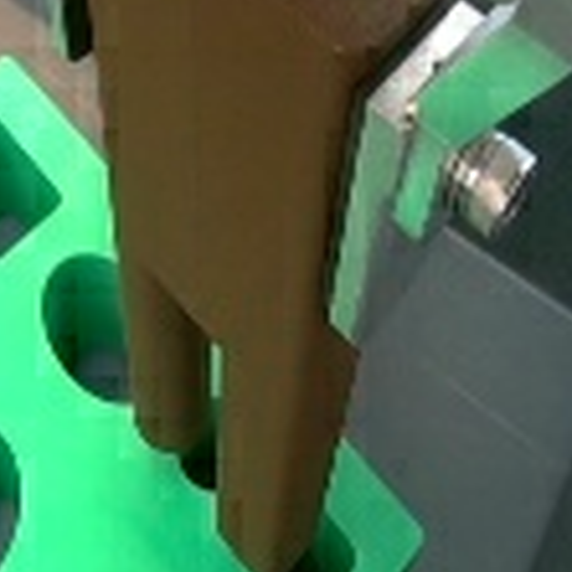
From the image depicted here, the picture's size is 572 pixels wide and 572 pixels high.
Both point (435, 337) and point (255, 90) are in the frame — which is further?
point (435, 337)

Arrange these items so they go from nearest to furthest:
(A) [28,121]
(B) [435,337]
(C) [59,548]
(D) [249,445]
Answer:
(D) [249,445] → (C) [59,548] → (A) [28,121] → (B) [435,337]

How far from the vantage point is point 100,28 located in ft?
0.468

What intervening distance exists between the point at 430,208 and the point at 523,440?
0.245 metres

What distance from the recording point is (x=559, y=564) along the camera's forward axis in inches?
11.93

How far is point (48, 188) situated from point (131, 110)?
18.1 cm

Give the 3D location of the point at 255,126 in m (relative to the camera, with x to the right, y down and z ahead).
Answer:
(-0.005, -0.019, 0.125)

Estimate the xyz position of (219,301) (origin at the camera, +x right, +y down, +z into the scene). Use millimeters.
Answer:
(-14, 2, 161)

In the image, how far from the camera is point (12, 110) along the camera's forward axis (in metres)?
0.327

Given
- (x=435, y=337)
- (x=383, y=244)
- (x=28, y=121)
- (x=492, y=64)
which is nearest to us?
(x=492, y=64)

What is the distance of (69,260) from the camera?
29.7 centimetres

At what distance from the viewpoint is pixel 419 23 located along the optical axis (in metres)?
0.112

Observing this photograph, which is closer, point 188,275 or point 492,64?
point 492,64

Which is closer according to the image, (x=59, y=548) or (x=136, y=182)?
(x=136, y=182)

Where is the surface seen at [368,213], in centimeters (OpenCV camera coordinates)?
(1.1, -0.8, 11.7)

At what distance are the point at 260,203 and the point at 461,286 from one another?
0.818ft

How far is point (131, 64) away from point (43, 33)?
1.003 feet

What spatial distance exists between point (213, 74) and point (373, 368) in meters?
0.231

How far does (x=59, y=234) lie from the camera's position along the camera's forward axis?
0.301 m

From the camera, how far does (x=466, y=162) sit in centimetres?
10.9

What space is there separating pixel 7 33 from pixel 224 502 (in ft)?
0.936

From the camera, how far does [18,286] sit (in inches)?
11.37

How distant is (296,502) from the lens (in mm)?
193
